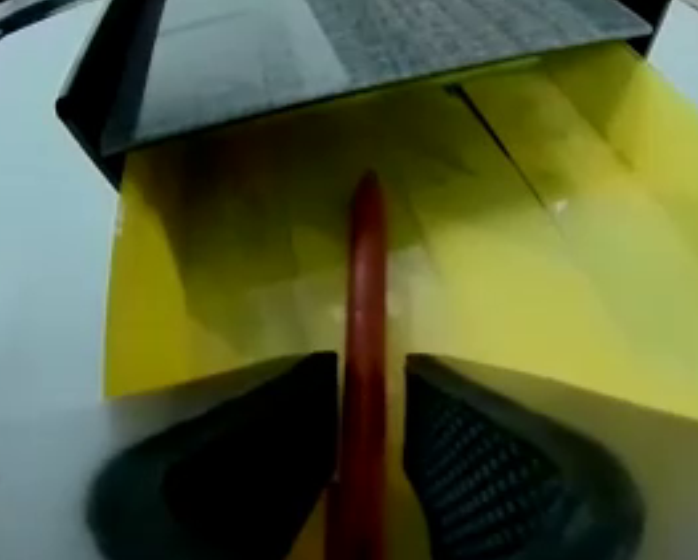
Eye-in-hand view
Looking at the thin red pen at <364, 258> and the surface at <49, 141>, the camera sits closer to the thin red pen at <364, 258>.
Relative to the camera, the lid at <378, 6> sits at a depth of 12.3 cm.
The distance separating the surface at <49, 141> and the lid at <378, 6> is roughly 20.9 cm.
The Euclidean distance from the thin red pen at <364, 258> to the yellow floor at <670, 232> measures 11.8 cm.
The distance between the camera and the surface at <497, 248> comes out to 13.9 cm.
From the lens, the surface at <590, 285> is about 12.9 cm away.
